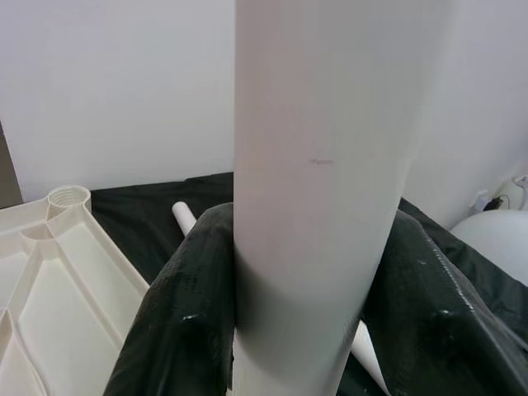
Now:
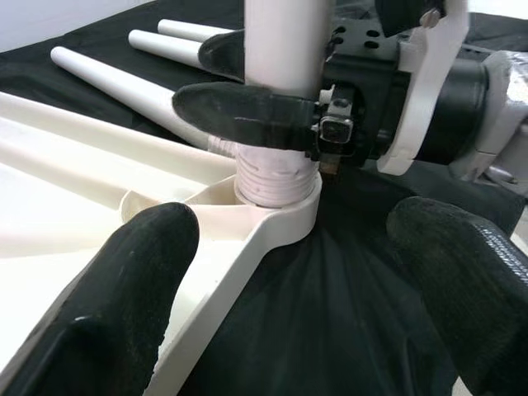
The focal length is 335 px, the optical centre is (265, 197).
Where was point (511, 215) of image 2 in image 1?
out of view
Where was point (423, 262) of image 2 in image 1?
on the gripper
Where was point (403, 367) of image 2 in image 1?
out of view
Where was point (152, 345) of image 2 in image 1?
on the gripper
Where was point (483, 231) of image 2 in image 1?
on the gripper
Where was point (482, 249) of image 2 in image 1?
on the gripper
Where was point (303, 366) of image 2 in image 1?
out of view
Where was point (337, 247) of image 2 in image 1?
out of view
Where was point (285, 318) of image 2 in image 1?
out of view
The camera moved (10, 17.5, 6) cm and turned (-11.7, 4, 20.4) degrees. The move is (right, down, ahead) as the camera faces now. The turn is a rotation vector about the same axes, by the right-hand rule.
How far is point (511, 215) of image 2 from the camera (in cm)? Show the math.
Match in image 1: out of view, so can't triangulate
Estimated depth ≈ 23.7 cm
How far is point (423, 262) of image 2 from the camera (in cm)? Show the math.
Match in image 1: it moves with the camera, so can't triangulate
Estimated depth ≈ 8.3 cm
